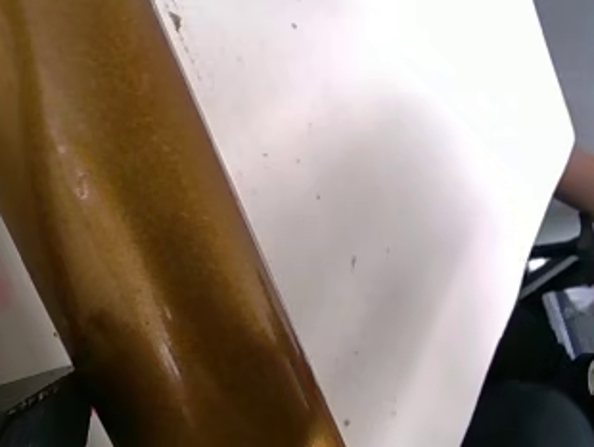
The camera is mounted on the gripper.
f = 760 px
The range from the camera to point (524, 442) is 23 inches.
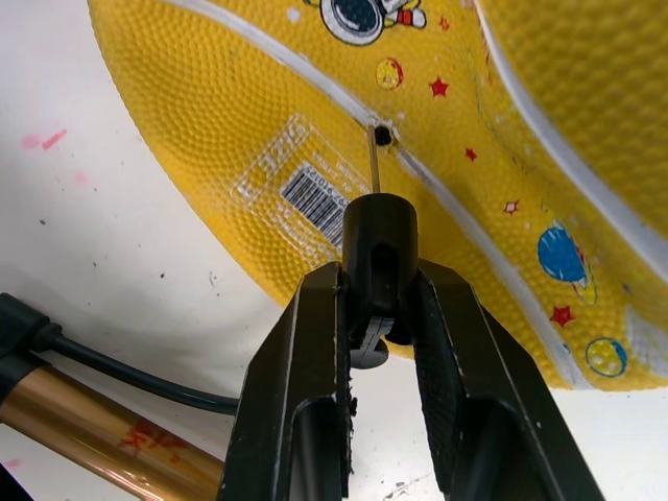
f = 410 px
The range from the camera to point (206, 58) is 4 inches.
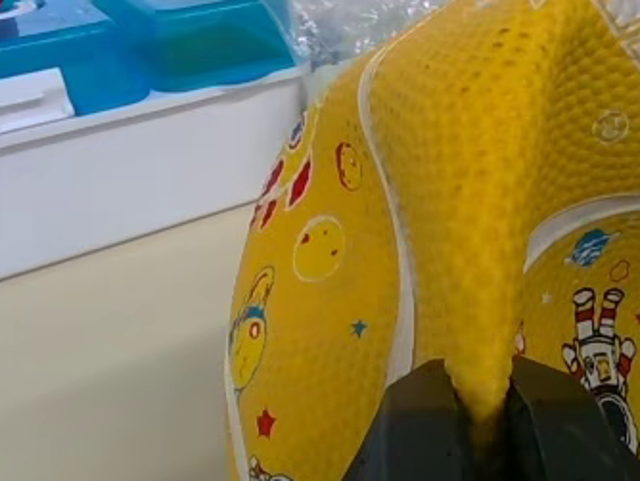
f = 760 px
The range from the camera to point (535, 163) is 4 inches.
